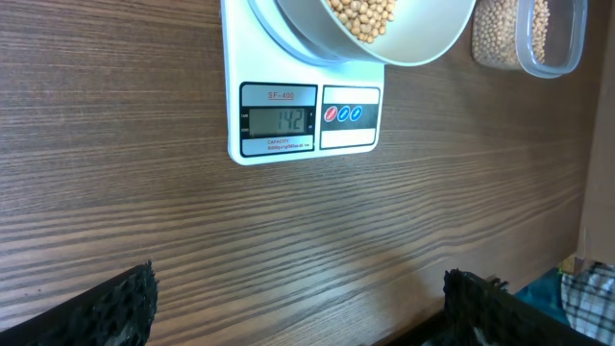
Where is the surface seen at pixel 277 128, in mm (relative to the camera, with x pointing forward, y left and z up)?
(245, 25, 36)

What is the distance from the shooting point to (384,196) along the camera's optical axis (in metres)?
0.350

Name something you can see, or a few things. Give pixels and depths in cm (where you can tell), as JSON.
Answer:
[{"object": "clear container", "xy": [543, 35]}, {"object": "display", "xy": [279, 121], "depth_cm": 24.4}]

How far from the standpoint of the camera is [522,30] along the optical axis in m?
0.338

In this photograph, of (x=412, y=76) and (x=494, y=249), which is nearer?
(x=412, y=76)

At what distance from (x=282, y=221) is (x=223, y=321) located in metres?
0.097

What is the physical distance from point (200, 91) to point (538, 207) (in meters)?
0.645

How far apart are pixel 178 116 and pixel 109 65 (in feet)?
0.166

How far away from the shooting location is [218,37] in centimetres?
22.8

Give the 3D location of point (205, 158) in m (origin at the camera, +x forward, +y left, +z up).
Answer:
(0.235, 0.078, 0.012)

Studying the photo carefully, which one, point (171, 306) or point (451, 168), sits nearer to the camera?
point (171, 306)

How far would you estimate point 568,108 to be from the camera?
608 millimetres

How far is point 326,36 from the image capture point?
185 mm

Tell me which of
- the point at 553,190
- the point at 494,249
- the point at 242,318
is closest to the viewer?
the point at 242,318

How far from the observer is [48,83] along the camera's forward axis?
0.590 ft

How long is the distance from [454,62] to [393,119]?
0.128 m

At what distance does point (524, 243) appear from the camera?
0.578 metres

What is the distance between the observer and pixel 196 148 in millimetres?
231
